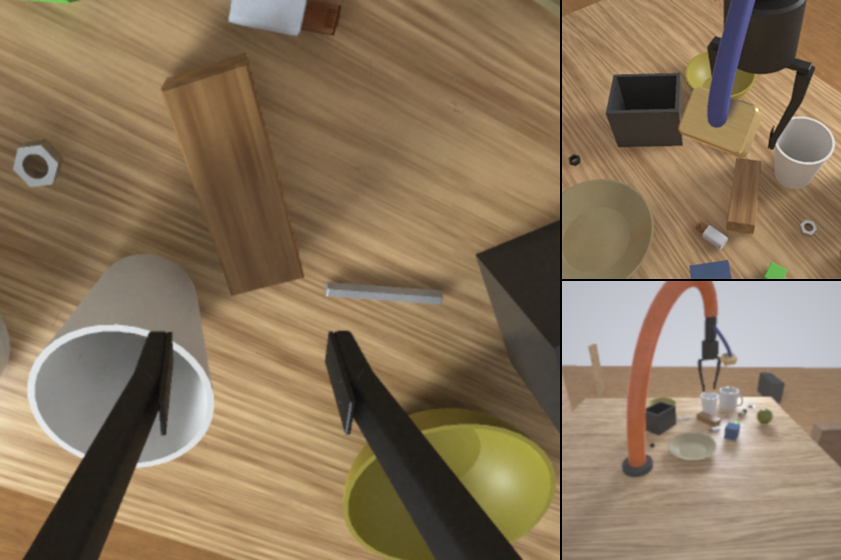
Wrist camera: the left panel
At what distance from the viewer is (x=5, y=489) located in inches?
64.02

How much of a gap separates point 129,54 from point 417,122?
0.14 metres

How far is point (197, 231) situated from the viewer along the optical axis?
293 millimetres

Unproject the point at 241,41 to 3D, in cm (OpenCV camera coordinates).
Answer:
(-1.7, -10.5, 25.0)

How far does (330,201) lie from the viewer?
0.953 feet

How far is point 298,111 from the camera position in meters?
0.27

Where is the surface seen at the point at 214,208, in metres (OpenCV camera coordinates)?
(-0.030, -0.033, 0.256)

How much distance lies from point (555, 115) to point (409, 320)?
12.5 cm

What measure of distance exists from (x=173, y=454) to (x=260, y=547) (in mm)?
213

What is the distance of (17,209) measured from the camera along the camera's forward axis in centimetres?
27.9

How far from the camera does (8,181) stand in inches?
10.68

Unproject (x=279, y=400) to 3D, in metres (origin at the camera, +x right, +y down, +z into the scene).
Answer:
(-0.001, 0.076, 0.352)

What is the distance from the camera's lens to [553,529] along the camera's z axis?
0.43 meters

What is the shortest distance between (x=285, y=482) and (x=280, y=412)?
6.4 centimetres

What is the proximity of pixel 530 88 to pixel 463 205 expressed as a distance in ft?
0.20

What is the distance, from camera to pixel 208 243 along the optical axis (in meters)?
0.30

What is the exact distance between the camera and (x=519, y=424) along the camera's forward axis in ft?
1.23
